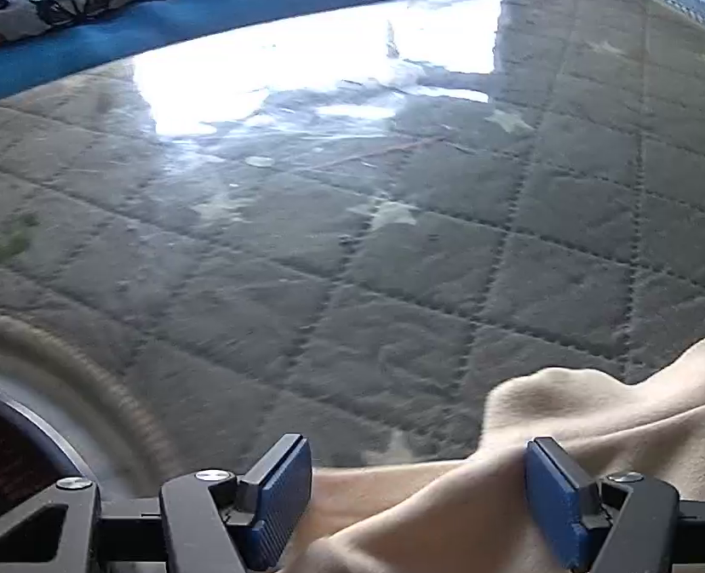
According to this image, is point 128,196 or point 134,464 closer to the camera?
point 134,464

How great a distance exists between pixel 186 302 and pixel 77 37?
3.913 feet

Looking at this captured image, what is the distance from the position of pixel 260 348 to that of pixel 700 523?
173mm

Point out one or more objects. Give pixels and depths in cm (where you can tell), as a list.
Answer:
- quilted table cover [416,208]: 28.4 cm
- cream garment [591,458]

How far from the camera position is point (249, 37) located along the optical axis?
0.426m

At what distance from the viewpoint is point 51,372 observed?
228 millimetres

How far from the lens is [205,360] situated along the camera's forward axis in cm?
23.0

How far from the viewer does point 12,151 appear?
34.1 cm

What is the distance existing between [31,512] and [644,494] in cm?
9.9

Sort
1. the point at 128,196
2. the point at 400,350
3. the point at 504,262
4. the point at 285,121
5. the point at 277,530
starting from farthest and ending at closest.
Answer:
the point at 285,121, the point at 128,196, the point at 504,262, the point at 400,350, the point at 277,530

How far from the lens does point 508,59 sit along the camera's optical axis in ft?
1.278

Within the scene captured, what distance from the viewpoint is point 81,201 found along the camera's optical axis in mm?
302

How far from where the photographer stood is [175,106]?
0.362 meters

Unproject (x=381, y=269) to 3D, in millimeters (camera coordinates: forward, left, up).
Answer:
(259, -12, 7)

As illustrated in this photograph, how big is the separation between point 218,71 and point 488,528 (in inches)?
13.11

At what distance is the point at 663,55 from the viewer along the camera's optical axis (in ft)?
1.315

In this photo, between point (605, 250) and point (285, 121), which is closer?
point (605, 250)

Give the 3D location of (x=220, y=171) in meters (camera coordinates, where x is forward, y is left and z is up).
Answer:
(0.311, 0.067, 0.058)
